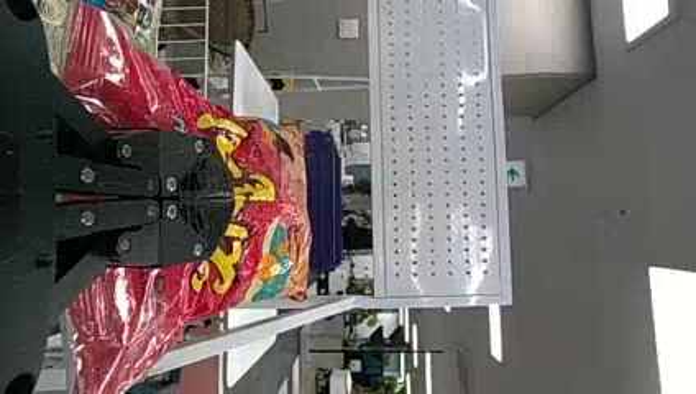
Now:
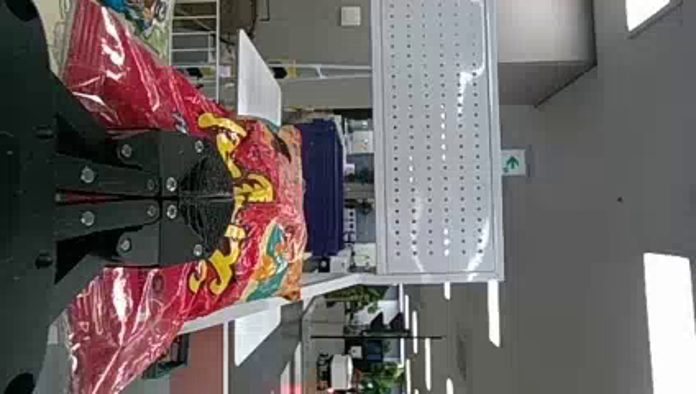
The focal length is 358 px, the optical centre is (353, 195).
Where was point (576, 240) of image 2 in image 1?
[579, 253]
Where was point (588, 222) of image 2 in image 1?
[590, 235]
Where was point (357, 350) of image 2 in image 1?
[356, 364]
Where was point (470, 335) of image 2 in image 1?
[471, 350]
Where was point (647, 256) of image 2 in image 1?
[652, 271]
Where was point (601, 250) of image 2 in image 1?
[605, 263]
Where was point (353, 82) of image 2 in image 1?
[351, 94]
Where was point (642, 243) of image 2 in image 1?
[647, 257]
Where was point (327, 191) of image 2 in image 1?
[324, 204]
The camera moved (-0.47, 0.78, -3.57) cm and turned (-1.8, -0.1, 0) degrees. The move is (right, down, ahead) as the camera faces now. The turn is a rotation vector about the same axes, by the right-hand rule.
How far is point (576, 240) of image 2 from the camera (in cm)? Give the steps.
Same point in image 1: (579, 253)
Lens distortion: small
With the camera's turn undone = (579, 253) rotated by (1.8, 0.1, 0) degrees = (579, 242)
Shift in x = 579 - 576 = 3 px, too small to triangulate
Estimated depth ~ 243.2 cm
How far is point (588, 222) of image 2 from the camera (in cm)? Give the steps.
Same point in image 1: (590, 235)
Lens distortion: small
With the camera's turn undone = (590, 235) rotated by (1.8, 0.1, 0) degrees = (590, 224)
Shift in x = 590 - 588 = 2 px, too small to triangulate
Estimated depth ~ 229.5 cm
